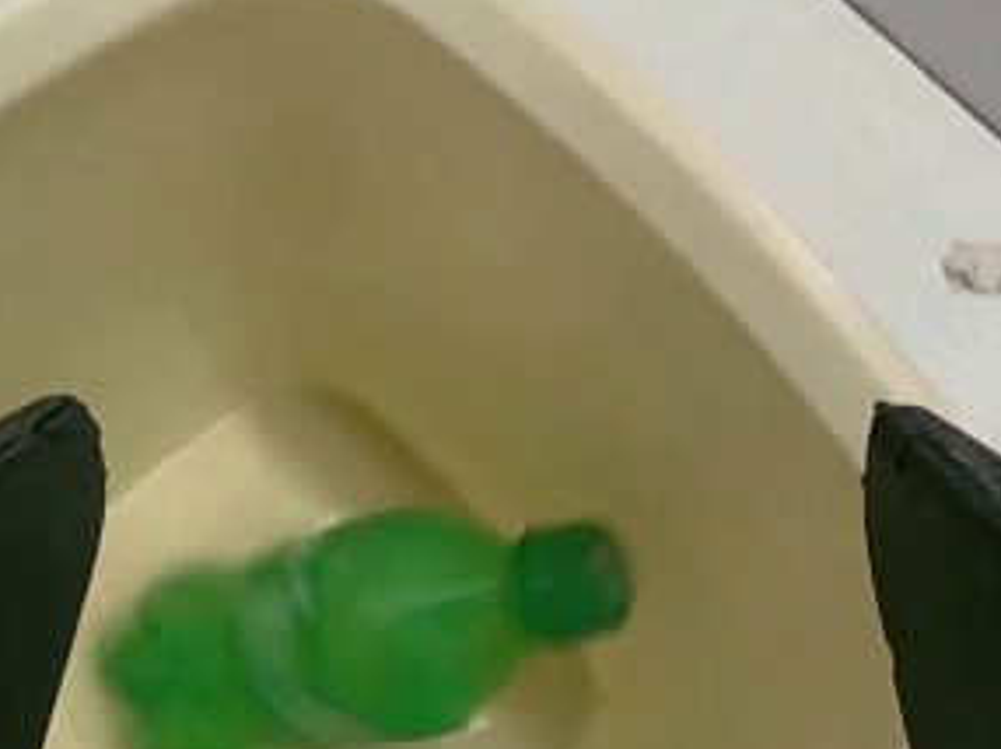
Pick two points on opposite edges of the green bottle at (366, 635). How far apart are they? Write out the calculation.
True span ≈ 5.7 cm
Edges: (347, 521), (384, 739)
Span in pixels = √((384 - 347)² + (739 - 521)²) = 221 px
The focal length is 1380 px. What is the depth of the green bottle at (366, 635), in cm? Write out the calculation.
Distance = focal length × true span / span in pixels = 1380 × 5.7 / 221 = 35.6 cm
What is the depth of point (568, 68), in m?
0.235
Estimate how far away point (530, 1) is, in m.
0.237
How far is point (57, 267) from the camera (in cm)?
29.5
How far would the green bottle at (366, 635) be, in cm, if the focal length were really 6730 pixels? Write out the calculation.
Distance = focal length × true span / span in pixels = 6730 × 5.7 / 221 = 173.6 cm
